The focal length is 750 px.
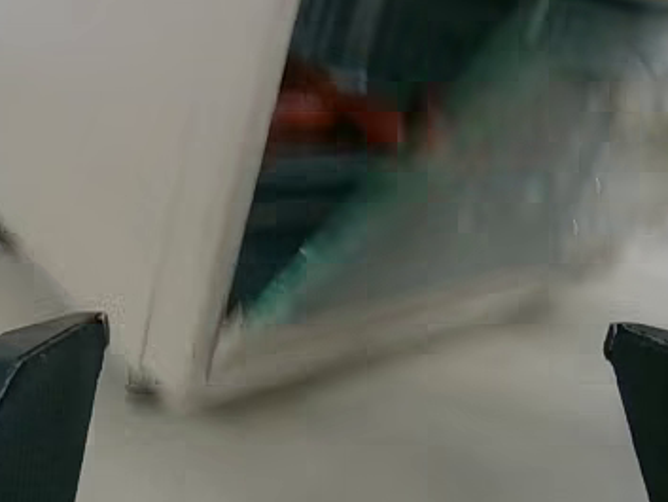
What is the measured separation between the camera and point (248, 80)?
7.30 inches

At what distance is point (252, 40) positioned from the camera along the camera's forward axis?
0.183 metres

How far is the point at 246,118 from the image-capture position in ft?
0.617

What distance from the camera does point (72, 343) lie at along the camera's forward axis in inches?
3.49

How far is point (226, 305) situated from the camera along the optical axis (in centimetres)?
22.1

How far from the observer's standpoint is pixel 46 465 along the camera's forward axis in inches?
3.03
